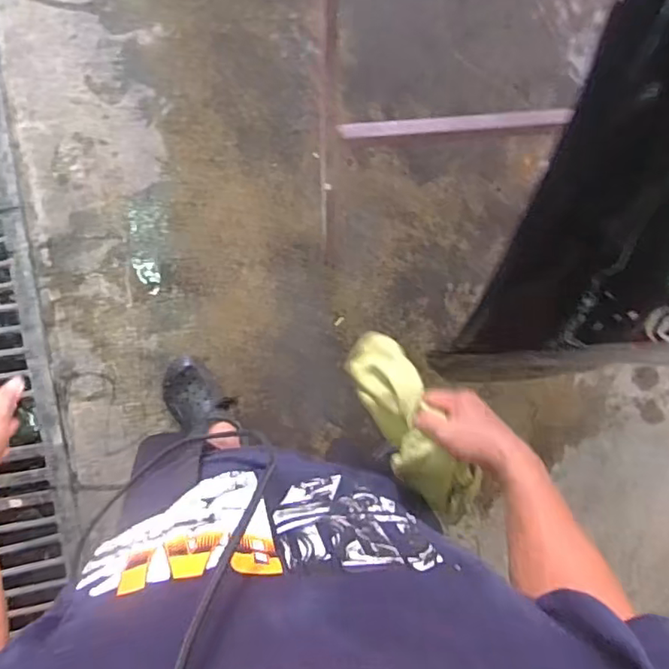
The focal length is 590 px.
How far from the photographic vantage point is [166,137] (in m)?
1.319

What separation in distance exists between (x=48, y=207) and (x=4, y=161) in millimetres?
133

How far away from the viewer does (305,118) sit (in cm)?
136.7

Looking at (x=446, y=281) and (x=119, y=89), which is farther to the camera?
(x=446, y=281)

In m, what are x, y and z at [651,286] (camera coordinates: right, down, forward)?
(0.355, -0.054, 0.659)

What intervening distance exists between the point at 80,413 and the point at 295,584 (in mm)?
1204

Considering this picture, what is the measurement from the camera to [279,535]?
0.371m

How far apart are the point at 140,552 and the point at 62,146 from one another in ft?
3.980

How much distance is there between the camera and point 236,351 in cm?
138.8

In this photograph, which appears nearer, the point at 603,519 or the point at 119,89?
the point at 119,89

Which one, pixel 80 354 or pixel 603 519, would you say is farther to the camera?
pixel 603 519

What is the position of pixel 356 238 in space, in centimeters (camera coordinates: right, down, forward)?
(5.3, -22.9, 140.3)

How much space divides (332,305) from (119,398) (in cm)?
54.2

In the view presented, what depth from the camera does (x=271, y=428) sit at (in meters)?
1.397

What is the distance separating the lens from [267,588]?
0.951ft

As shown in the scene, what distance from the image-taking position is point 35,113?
4.242ft

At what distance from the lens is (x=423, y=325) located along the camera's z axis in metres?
1.457

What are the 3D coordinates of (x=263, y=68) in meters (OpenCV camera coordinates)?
(-0.163, -0.611, 1.353)

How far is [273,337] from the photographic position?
1.408 m

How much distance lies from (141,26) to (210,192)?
0.387 m

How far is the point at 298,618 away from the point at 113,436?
120.8 centimetres
